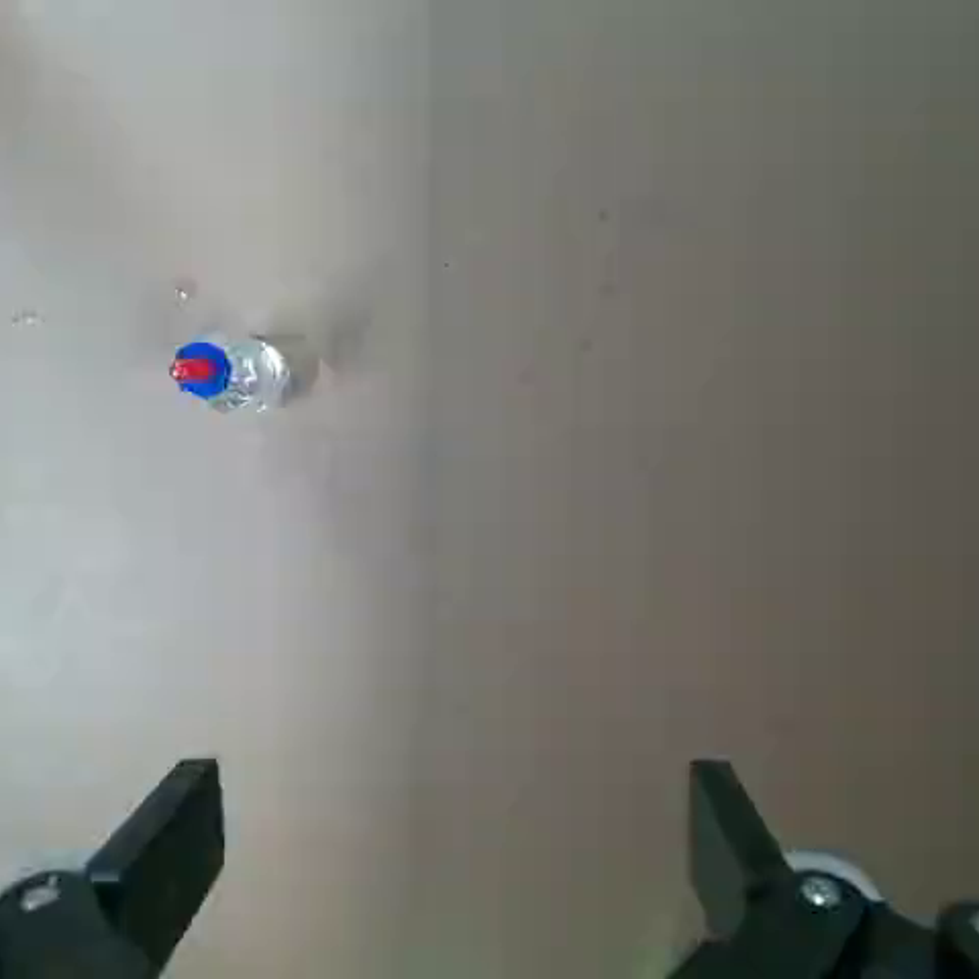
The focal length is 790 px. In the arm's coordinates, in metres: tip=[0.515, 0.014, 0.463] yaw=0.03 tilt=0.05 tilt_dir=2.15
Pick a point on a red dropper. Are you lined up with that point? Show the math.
Red dropper: pixel (186, 368)
Spot straight below the gripper: (510, 519)
Gap right in the picture ≈ -0.202 m
Gap up in the picture ≈ 0.109 m
Picture right, in the arm's axes = (cos(yaw), sin(yaw)) = (cos(0.03), sin(0.03)) = (1.000, 0.030)
Picture up, in the arm's axes = (-sin(yaw), cos(yaw)) = (-0.030, 1.000)
Move = gap right × picture right + gap up × picture up = -0.202 × (1.000, 0.030) + 0.109 × (-0.030, 1.000) = (-0.205, 0.103) m
Goal = tip + move = (0.515, 0.014) + (-0.205, 0.103) = (0.310, 0.117) m
Distance to move = √((-0.205)² + 0.103²) = 0.229 m
Lined up (within 0.02 m)? 0.229 ≥ 0.02, so no
